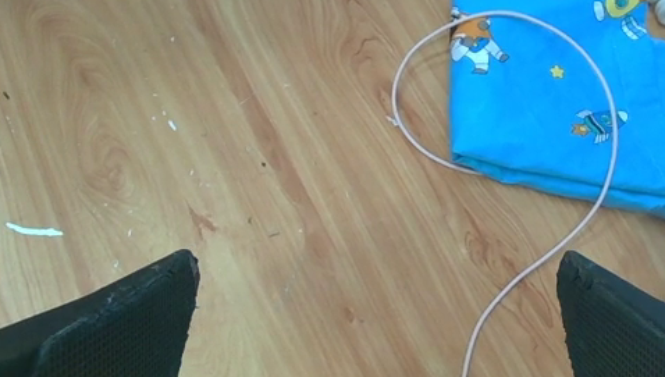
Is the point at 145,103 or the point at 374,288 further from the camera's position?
the point at 145,103

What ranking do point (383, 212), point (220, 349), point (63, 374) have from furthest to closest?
point (383, 212), point (220, 349), point (63, 374)

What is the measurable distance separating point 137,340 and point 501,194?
337mm

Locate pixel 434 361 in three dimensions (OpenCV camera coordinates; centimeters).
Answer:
(6.5, 10.8, 37.2)

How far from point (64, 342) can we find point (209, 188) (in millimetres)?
315

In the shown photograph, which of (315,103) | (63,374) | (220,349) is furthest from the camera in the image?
(315,103)

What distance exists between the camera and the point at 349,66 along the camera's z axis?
450mm

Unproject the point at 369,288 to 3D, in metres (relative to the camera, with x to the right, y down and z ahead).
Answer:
(0.025, 0.065, 0.387)

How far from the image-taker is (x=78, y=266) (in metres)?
0.384

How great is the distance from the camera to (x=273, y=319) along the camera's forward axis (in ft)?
1.238

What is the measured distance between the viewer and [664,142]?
1.358 feet

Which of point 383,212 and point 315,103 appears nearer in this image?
point 383,212

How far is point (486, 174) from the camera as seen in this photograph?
1.365 feet

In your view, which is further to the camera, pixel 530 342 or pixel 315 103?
pixel 315 103

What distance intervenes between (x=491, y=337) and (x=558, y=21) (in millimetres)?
241

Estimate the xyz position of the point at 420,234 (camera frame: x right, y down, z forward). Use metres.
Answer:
(0.061, 0.031, 0.403)

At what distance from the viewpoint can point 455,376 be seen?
0.369m

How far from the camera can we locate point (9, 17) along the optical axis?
1.470 ft

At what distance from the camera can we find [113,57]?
1.446 ft

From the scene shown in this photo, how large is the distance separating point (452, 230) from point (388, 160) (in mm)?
67

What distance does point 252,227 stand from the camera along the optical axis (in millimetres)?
399

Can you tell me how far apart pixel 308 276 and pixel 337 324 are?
0.036m

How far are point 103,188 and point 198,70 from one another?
0.106 m
